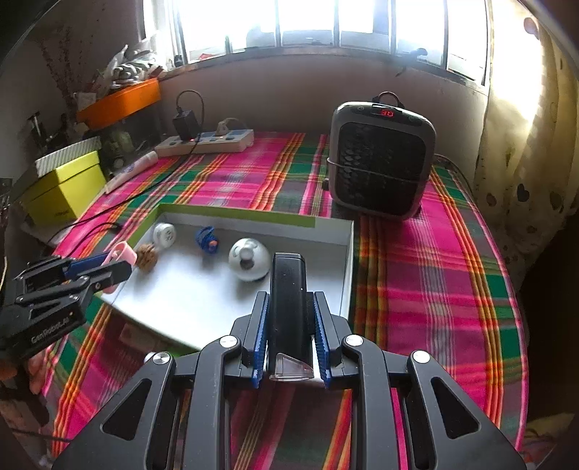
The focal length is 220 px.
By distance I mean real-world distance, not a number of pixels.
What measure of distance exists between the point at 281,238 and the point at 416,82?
503 mm

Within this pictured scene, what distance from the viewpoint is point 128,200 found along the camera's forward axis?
0.333m

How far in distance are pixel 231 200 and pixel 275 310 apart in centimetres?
23.2

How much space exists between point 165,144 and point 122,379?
1.691 ft

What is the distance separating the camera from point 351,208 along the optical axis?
263 mm

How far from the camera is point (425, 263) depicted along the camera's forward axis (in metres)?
0.212

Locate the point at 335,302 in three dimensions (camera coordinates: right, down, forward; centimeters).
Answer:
(4.2, 5.3, 18.9)

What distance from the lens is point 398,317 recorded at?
173mm

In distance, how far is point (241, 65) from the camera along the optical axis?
0.427 meters

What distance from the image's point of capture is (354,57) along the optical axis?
36.5cm

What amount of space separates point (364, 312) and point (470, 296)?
0.429 ft

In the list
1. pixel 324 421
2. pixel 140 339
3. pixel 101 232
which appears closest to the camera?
pixel 324 421

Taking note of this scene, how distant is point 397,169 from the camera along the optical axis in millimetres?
204

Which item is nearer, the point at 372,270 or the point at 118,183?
the point at 372,270

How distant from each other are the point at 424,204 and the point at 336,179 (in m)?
0.153

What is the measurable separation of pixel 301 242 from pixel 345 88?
42.4 centimetres

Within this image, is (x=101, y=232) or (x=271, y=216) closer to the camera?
(x=271, y=216)

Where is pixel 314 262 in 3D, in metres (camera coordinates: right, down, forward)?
(0.026, 0.019, 0.220)

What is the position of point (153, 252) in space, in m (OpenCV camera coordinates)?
(-0.149, 0.011, 0.216)

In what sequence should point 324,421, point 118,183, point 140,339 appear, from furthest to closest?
point 118,183 → point 140,339 → point 324,421

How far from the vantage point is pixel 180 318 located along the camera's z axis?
0.600ft

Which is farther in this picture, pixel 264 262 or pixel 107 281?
pixel 264 262

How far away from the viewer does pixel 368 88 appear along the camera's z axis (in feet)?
1.333
